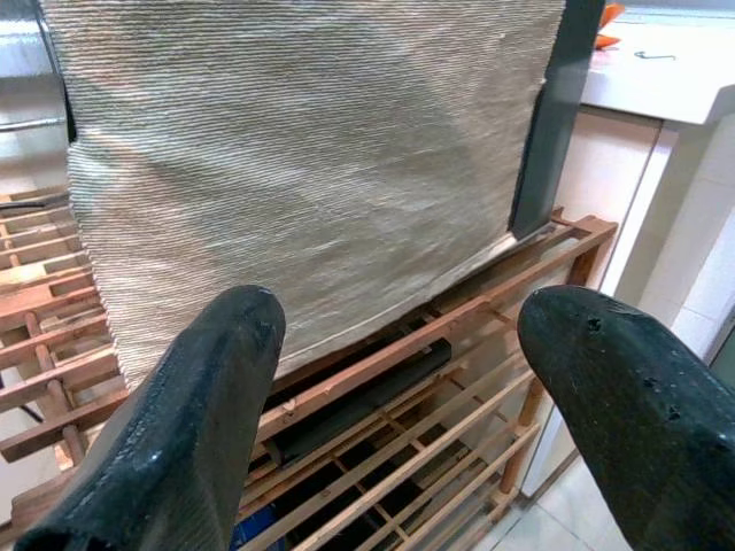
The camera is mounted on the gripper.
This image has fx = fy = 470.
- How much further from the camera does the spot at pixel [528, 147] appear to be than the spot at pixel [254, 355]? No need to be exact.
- I'd say 12 inches.
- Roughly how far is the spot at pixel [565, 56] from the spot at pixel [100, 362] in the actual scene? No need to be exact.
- Straight line: 17 inches.
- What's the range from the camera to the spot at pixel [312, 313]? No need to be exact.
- 11 inches, roughly.
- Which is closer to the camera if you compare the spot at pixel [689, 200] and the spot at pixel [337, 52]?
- The spot at pixel [337, 52] is closer to the camera.
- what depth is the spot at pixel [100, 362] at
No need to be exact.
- Maybe 13 inches.
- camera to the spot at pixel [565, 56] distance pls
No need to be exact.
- 15 inches, roughly.
